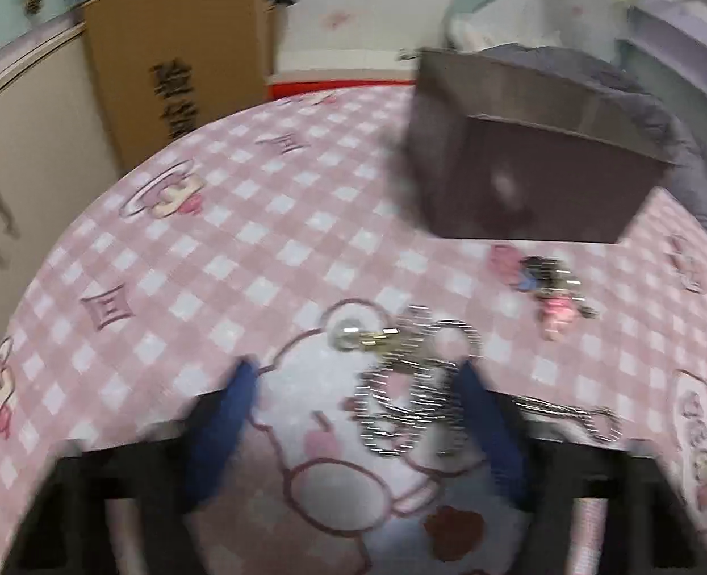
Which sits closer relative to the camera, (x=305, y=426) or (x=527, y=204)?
(x=305, y=426)

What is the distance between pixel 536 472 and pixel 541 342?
0.276 feet

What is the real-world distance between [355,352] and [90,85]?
3.147ft

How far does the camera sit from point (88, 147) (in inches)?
25.12

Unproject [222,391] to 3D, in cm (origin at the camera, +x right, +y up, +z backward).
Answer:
(-3.7, -3.0, -9.3)

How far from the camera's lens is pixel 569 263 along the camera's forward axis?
6.49 inches

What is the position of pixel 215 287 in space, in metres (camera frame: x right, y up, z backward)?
(-0.059, 0.000, -0.142)

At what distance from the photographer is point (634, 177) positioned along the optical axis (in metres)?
0.14

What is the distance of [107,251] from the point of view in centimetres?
14.8

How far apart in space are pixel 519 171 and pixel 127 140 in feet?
3.23

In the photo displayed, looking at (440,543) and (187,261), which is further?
(187,261)

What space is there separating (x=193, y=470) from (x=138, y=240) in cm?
13.1

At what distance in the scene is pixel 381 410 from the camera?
0.12 meters

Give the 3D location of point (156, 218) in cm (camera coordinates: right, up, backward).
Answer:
(-10.5, 3.6, -16.3)

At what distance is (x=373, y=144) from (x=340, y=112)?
0.05 metres

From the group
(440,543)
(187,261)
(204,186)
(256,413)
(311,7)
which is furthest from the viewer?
(311,7)

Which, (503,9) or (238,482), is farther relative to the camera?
(503,9)

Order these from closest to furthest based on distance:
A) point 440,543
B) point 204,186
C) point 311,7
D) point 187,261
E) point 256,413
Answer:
point 440,543 → point 256,413 → point 187,261 → point 204,186 → point 311,7

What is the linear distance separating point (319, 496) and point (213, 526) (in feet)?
0.12

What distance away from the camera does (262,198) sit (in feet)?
0.58

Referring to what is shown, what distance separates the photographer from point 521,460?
69mm

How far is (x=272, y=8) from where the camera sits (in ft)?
2.83

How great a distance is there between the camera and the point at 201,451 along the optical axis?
0.07 metres
